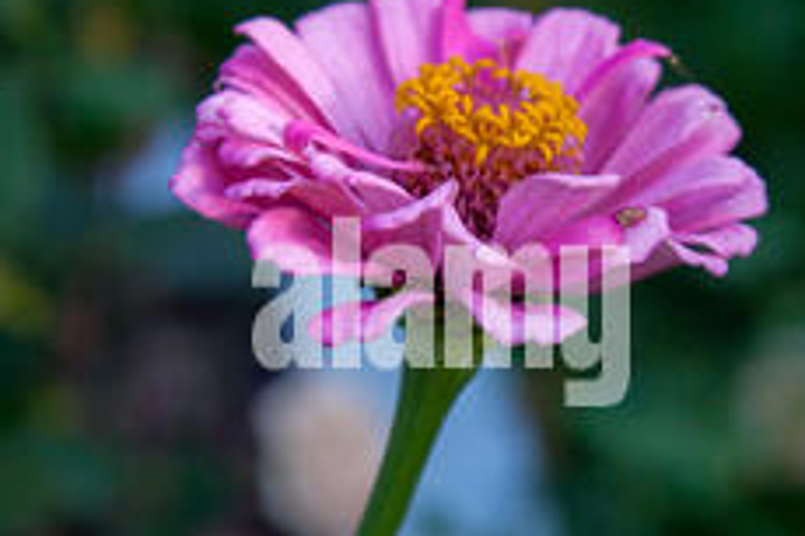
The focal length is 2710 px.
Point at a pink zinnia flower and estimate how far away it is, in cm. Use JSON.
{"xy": [467, 155], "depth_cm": 34.0}
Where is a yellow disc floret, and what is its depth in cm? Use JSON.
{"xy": [488, 127], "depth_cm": 33.8}
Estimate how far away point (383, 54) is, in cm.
34.9
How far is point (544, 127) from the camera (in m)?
0.34
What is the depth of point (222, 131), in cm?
32.3
